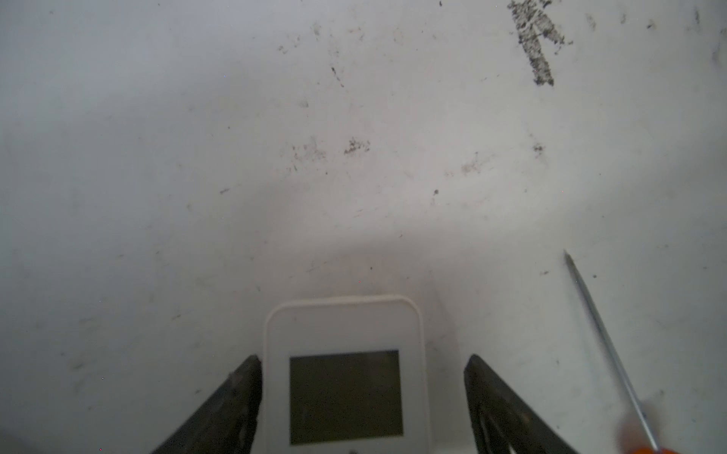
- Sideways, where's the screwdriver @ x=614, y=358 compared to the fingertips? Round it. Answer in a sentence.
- The arm's lateral step to align the jaws with the screwdriver @ x=614, y=358 is 0.10 m right.
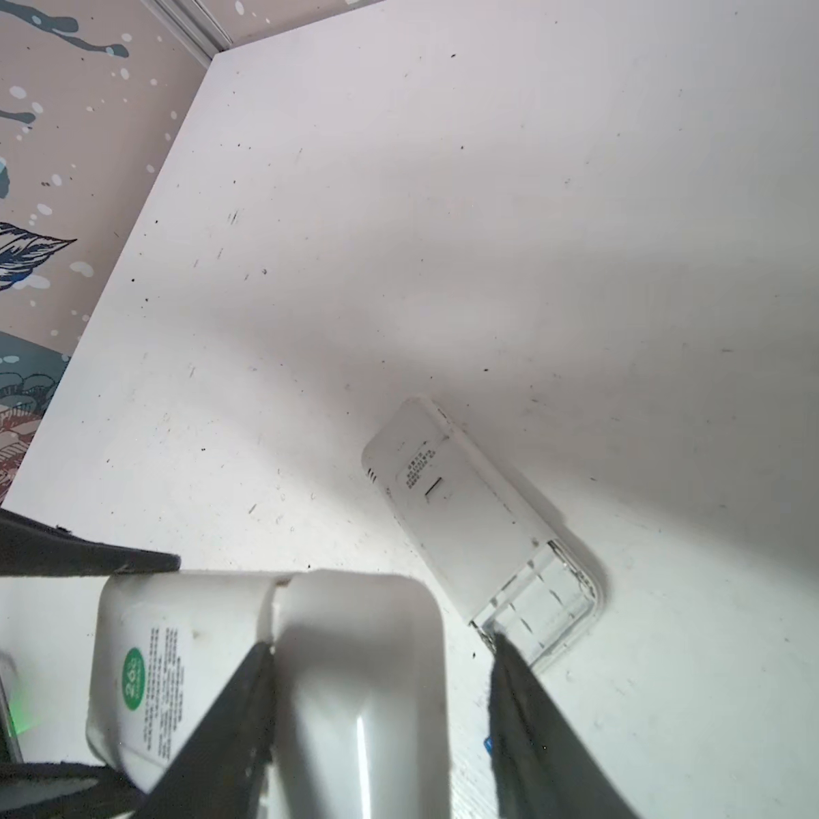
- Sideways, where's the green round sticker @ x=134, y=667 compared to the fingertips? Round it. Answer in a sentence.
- The arm's lateral step to align the jaws with the green round sticker @ x=134, y=667 is 0.07 m left.
